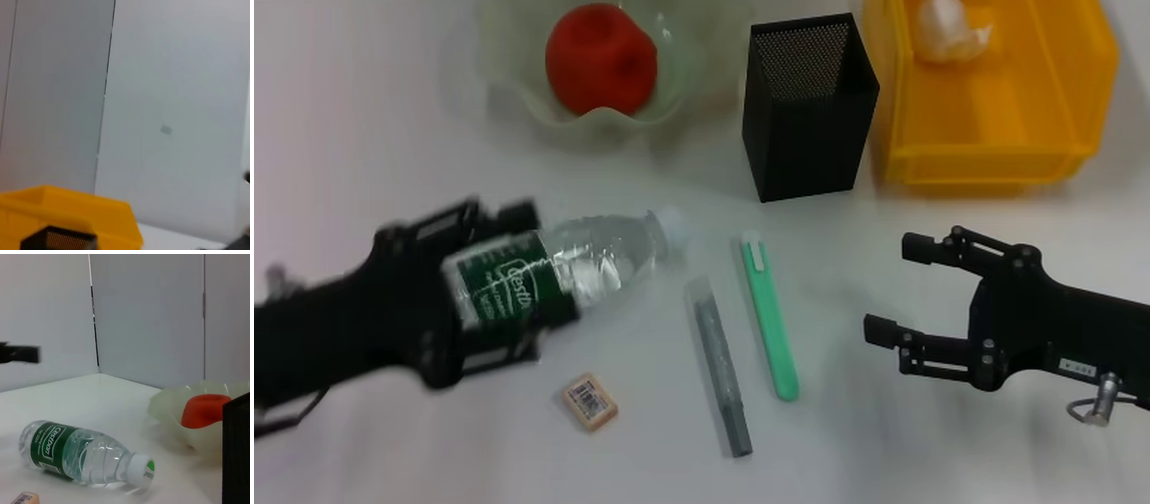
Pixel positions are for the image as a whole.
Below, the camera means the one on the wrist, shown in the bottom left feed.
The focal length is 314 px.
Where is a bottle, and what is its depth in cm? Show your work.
Pixel: (83, 454)
Opposite edges: (80, 483), (93, 430)
Size in the image = sqrt((93 - 80)**2 + (483 - 430)**2) = 55 px
Real size ~ 6.1 cm
Distance from the camera = focal length * real size / size in the image = 314 * 6.1 / 55 = 34.8 cm
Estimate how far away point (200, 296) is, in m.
0.61
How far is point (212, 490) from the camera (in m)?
0.34
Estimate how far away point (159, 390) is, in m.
0.74
